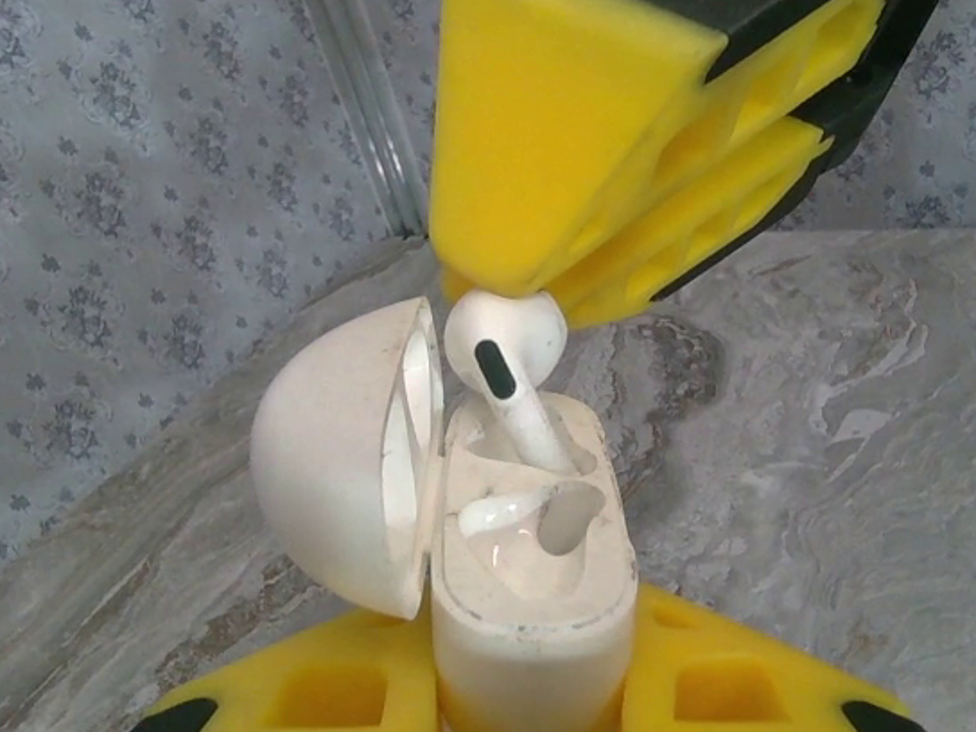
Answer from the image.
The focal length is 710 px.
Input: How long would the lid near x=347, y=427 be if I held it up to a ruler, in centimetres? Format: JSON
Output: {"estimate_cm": 3.0}
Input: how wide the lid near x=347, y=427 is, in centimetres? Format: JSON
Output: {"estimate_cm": 2.0}
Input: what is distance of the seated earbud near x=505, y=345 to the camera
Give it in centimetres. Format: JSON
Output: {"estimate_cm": 8.6}
